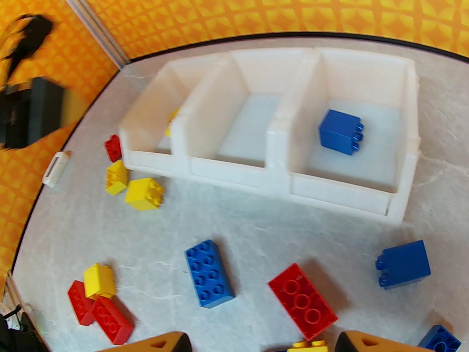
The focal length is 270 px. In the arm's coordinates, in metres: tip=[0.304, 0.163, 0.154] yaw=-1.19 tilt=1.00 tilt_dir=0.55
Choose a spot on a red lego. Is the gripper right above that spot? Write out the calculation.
Red lego: at (299, 296)
Going straight down, the gripper lands at: (301, 337)
Gap right in the image ≈ -0.001 m
Gap up in the image ≈ 0.036 m
Image right, in the arm's axes = (cos(yaw), sin(yaw)) = (cos(-1.19), sin(-1.19)) = (0.372, -0.928)
Image up, in the arm's axes = (-sin(yaw), cos(yaw)) = (0.928, 0.372)
Move = gap right × image right + gap up × image up = -0.001 × (0.372, -0.928) + 0.036 × (0.928, 0.372) = (0.033, 0.014) m
New position = tip + move = (0.304, 0.163) + (0.033, 0.014) = (0.337, 0.177) m
Length of the move = √(0.033² + 0.014²) = 0.036 m
Lined up (within 0.02 m)? 0.036 ≥ 0.02, so no
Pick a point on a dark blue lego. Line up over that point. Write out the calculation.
Dark blue lego: at (440, 340)
Going straight down, the gripper lands at: (301, 337)
Gap right in the image ≈ 0.121 m
Gap up in the image ≈ -0.025 m
Image right, in the arm's axes = (cos(yaw), sin(yaw)) = (cos(-1.19), sin(-1.19)) = (0.372, -0.928)
Image up, in the arm's axes = (-sin(yaw), cos(yaw)) = (0.928, 0.372)
Move = gap right × image right + gap up × image up = 0.121 × (0.372, -0.928) + (-0.025) × (0.928, 0.372) = (0.022, -0.122) m
New position = tip + move = (0.304, 0.163) + (0.022, -0.122) = (0.326, 0.041) m
Length of the move = √(0.022² + (-0.122)²) = 0.124 m
Lined up to begin with (within 0.02 m)? 0.124 ≥ 0.02, so no
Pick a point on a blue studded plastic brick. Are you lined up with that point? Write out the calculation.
Blue studded plastic brick: at (212, 285)
Going straight down, the gripper lands at: (301, 337)
Gap right in the image ≈ -0.084 m
Gap up in the image ≈ 0.052 m
Image right, in the arm's axes = (cos(yaw), sin(yaw)) = (cos(-1.19), sin(-1.19)) = (0.372, -0.928)
Image up, in the arm's axes = (-sin(yaw), cos(yaw)) = (0.928, 0.372)
Move = gap right × image right + gap up × image up = -0.084 × (0.372, -0.928) + 0.052 × (0.928, 0.372) = (0.017, 0.097) m
New position = tip + move = (0.304, 0.163) + (0.017, 0.097) = (0.321, 0.260) m
Length of the move = √(0.017² + 0.097²) = 0.098 m
Lined up (within 0.02 m)? 0.098 ≥ 0.02, so no
